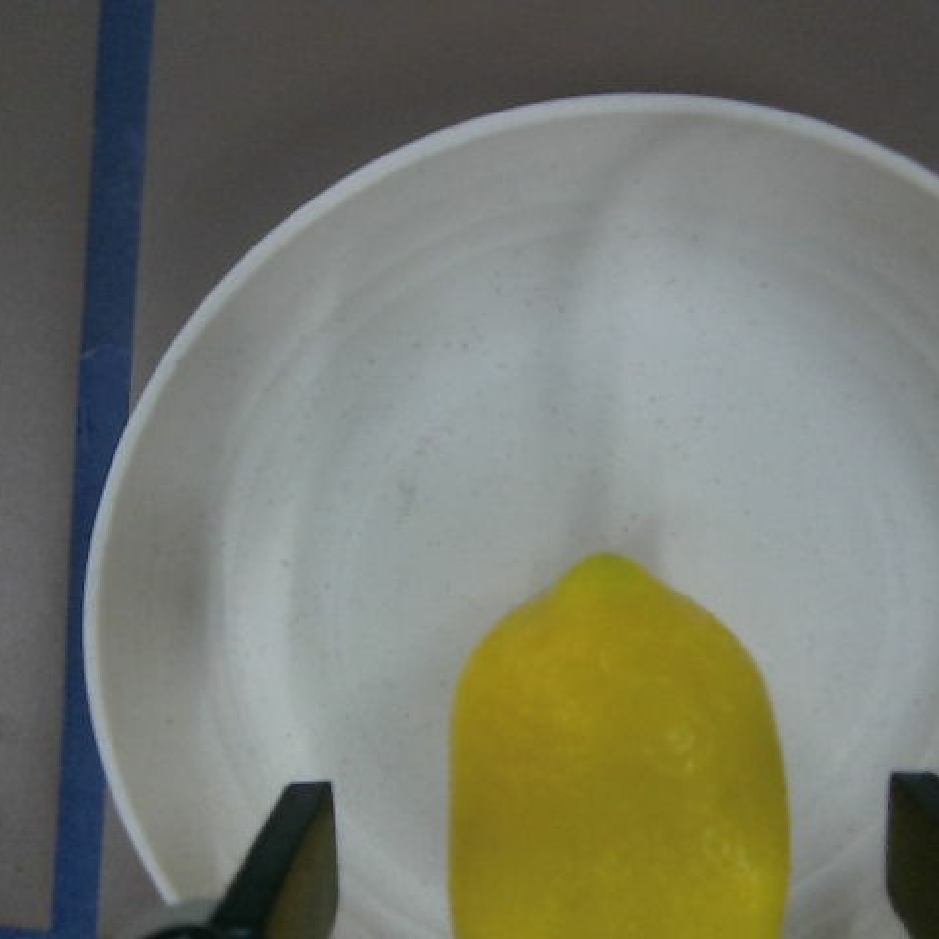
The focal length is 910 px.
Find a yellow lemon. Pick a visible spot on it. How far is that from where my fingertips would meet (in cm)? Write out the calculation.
Where the fingertips would meet: pixel (605, 797), depth: about 16.0 cm
Yellow lemon: pixel (619, 781), depth: about 13.8 cm
Ahead = object depth - fingertip depth = 13.8 - 16.0 = -2.2 cm
Right of the fingertips: about 0.0 cm
Down from the fingertips: about -1.0 cm
Total distance = sqrt(ahead^2 + right^2 + down^2) = sqrt((-2.2)^2 + 0.0^2 + (-1.0)^2) = 2.4 cm
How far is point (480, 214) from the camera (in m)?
0.16
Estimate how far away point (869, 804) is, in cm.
19.6
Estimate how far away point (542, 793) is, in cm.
14.0
